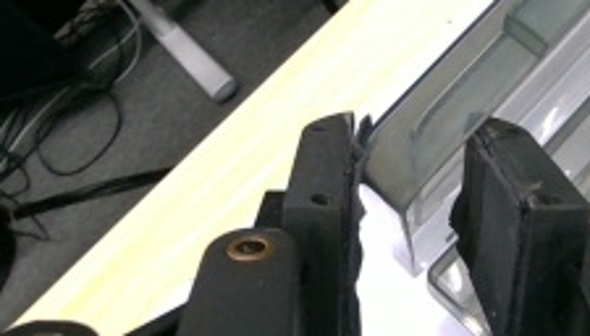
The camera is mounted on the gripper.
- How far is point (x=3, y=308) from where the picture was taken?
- Estimated at 140.5 centimetres.
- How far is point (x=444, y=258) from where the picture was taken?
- Estimated at 19.8 centimetres.
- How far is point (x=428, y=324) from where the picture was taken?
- Estimated at 23.2 centimetres.
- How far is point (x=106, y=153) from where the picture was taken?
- Estimated at 152.8 centimetres.
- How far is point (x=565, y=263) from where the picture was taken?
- Estimated at 7.7 centimetres.
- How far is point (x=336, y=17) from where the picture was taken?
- Estimated at 39.7 centimetres.
